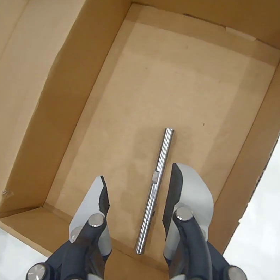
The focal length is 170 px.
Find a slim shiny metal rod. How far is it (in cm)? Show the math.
Pixel: (156, 186)
Edges: (138, 254), (169, 128)
Span in the image = √((169 - 138)² + (254 - 128)²) = 130 px
Actual span ≈ 15.1 cm
Depth = focal length · actual span / span in the image = 170 · 15.1 / 130 = 19.7 cm
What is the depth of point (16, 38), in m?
0.240
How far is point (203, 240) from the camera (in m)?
0.074
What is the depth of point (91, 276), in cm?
6.3
